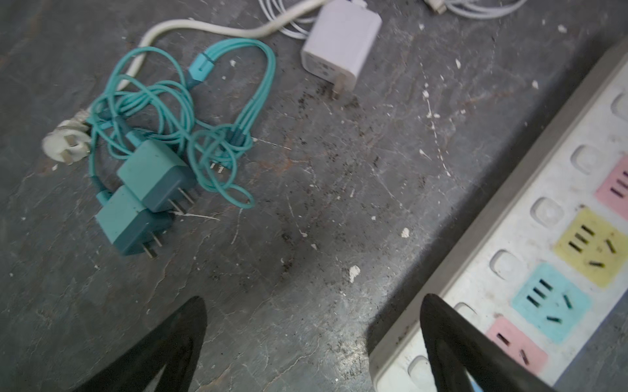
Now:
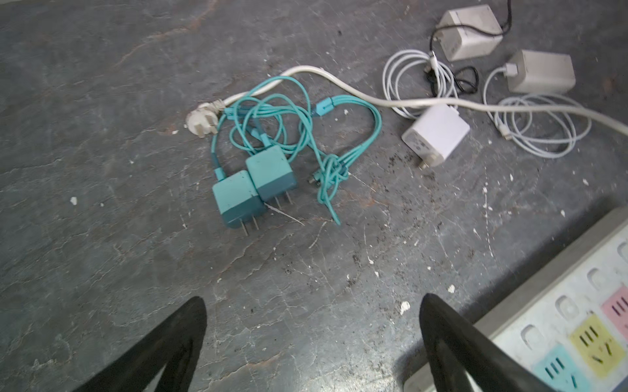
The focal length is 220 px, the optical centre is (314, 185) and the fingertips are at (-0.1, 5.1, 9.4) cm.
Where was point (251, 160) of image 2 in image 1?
[122, 171]
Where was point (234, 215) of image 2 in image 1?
[127, 241]
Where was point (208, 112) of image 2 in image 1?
[66, 131]
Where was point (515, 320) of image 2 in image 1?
[480, 250]
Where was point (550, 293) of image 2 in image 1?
[522, 200]
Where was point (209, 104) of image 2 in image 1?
[69, 120]
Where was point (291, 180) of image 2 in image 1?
[176, 176]
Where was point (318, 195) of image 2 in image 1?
[204, 185]
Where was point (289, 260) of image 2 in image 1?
[214, 265]
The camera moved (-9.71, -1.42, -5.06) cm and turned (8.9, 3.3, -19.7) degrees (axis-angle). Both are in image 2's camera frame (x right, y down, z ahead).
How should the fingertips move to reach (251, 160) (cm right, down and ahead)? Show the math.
In image 1: (122, 171)
Lens distortion: small
With the camera's turn undone = (122, 171) rotated by (-8.9, -3.3, 19.7) degrees = (114, 136)
Shift in x = 114 - 251 = -137 px
Pixels from centre = 114 - 314 = -200 px
Depth = (focal length × move right - pixels from centre × move ahead) / shift = (220 × (-9.71) - (-200) × (-5.06)) / (-137) = (-2136.2 - 1012) / (-137) = -3148.2 / (-137) = 23.0 cm
Right of the camera = (x - centre x) × depth / focal length = (251 - 314) × 23.0 / 220 = -6.6 cm
Down from the camera = (y - centre y) × depth / focal length = (160 - 185) × 23.0 / 220 = -2.6 cm
Offset = (right, down, depth) - fingertips = (-6.6, -2.6, 23.0) - (-0.1, 5.1, 9.4) = (-6.5, -7.7, 13.6) cm
Between the fingers? no
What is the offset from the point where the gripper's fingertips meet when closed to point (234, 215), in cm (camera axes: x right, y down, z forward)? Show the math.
In image 1: (127, 241)
Lens distortion: small
With the camera's turn undone = (127, 241) rotated by (-8.9, -3.3, 19.7) degrees = (83, 206)
Shift in x = 83 - 234 = -151 px
Pixels from centre = 83 - 314 = -231 px
Depth = (focal length × move right - pixels from centre × move ahead) / shift = (220 × (-9.71) - (-231) × (-5.06)) / (-151) = (-2136.2 - 1168.86) / (-151) = -3305.06 / (-151) = 21.9 cm
Right of the camera ≈ -8.0 cm
Down from the camera ≈ 2.8 cm
Offset = (right, down, depth) - fingertips = (-8.0, 2.8, 21.9) - (-0.1, 5.1, 9.4) = (-7.9, -2.3, 12.5) cm
Between the fingers? no
